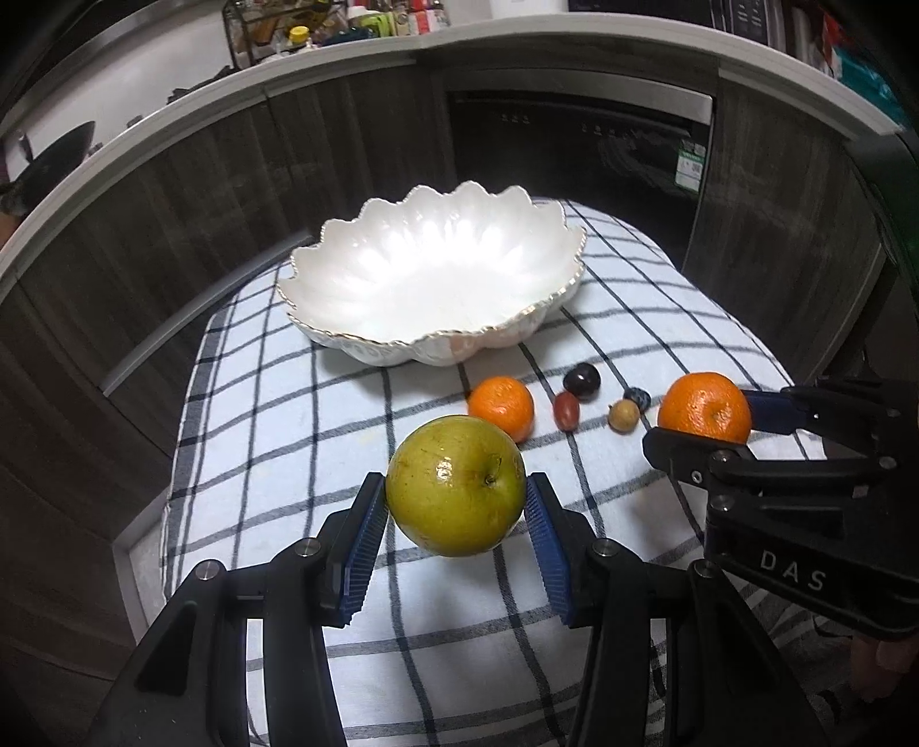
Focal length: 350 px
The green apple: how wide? Close to 1.7 in.
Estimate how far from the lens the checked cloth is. That's 5.9 in.
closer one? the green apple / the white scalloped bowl The green apple is the nearer one.
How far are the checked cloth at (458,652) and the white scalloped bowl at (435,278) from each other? Best guess: 13.0 in.
